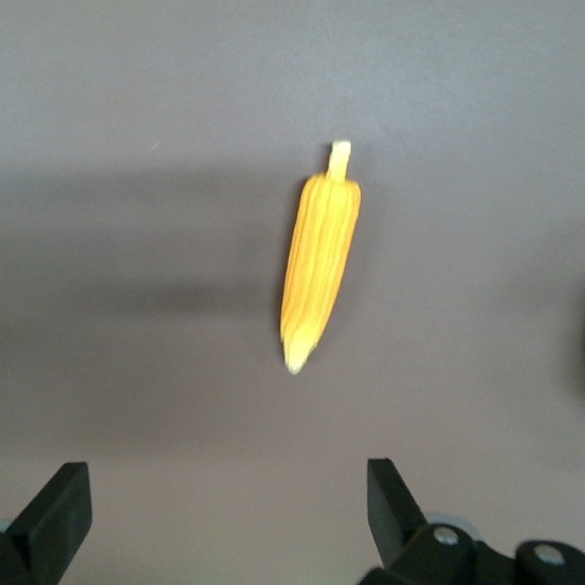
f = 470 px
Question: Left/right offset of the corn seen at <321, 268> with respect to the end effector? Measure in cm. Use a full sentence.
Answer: The lateral offset of the corn seen at <321, 268> from the gripper fingertips is 6.2 cm to the right.

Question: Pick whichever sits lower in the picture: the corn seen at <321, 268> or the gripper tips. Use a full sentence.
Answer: In the picture, the gripper tips appear lower than the corn seen at <321, 268>.

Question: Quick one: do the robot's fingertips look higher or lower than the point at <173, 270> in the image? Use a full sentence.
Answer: In the image, the robot's fingertips appear lower than the point at <173, 270>.

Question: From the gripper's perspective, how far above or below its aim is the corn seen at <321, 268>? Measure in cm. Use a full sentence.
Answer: According to the wrist camera, the corn seen at <321, 268> sits relative to the claw's center line at 5.4 cm up.

